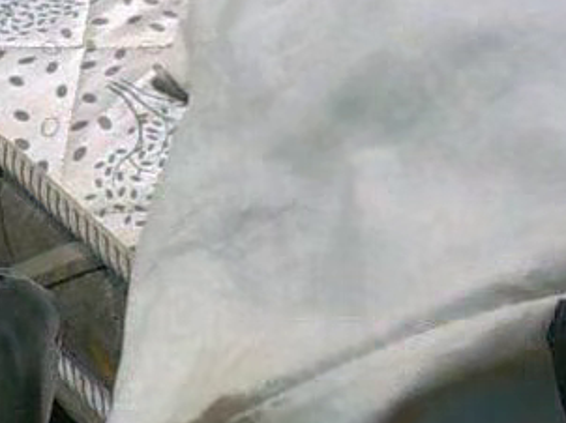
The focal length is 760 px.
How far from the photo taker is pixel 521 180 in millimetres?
108

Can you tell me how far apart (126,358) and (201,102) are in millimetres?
78

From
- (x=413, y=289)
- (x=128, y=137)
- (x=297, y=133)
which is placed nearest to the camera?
(x=413, y=289)

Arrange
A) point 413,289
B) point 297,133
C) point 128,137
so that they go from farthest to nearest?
point 128,137, point 297,133, point 413,289

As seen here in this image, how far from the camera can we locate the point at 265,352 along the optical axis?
0.120 metres

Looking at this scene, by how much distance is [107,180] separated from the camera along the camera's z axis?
317 mm

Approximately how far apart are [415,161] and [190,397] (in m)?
0.053

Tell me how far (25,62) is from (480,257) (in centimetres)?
31.0

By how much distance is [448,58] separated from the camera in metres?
0.132

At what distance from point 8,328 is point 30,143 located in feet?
0.872

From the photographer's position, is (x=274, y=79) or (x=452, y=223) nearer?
(x=452, y=223)

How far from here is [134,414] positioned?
135 mm

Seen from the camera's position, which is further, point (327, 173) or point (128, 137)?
point (128, 137)

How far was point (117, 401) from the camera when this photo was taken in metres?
0.146

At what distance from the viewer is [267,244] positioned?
0.481 ft

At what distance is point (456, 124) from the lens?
0.403 feet

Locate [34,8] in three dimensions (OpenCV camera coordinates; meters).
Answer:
(-0.125, -0.102, 0.392)

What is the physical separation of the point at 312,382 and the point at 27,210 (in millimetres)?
240

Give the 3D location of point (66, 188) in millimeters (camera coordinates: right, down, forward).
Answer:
(-90, -9, 316)

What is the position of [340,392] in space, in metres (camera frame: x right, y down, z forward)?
(0.008, 0.025, 0.103)

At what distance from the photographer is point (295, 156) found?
154mm

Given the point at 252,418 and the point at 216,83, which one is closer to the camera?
the point at 252,418

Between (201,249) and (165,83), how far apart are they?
0.657 feet
